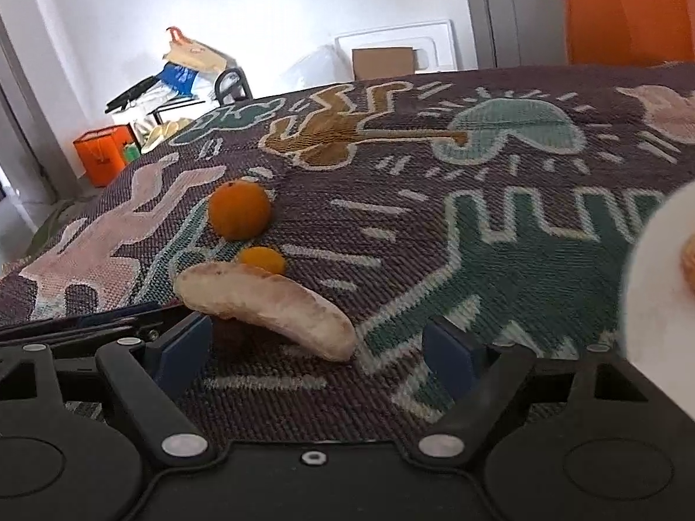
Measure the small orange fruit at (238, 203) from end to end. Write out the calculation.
Real size ~ 3.9 cm
Endpoints: (238, 179), (240, 240)
Size in the image = sqrt((240 - 238)**2 + (240 - 179)**2) = 61 px
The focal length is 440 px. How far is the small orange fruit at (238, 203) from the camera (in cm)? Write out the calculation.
Depth = focal length * real size / size in the image = 440 * 3.9 / 61 = 28.1 cm
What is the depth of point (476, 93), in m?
0.372
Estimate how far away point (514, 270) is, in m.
0.194
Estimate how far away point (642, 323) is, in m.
0.113
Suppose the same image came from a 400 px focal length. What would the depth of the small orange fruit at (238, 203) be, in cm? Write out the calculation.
Depth = focal length * real size / size in the image = 400 * 3.9 / 61 = 25.6 cm
